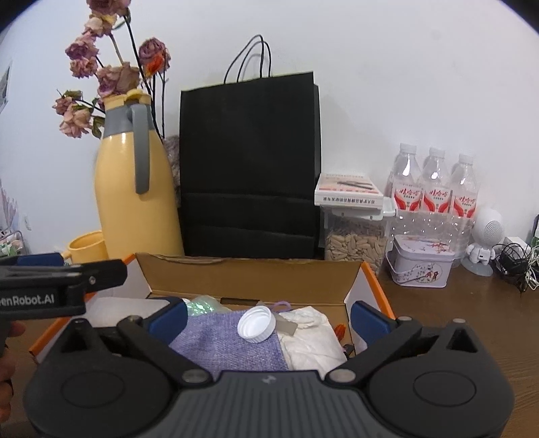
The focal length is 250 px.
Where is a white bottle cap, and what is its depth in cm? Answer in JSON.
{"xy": [254, 325], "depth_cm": 17.9}
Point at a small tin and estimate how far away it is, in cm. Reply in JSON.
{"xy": [421, 266], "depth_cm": 34.8}
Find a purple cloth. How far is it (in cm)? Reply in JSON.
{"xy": [229, 340], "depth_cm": 18.2}
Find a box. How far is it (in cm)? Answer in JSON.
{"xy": [249, 273], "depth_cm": 31.6}
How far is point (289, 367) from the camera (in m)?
0.156
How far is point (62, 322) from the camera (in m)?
0.183
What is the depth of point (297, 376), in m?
0.055
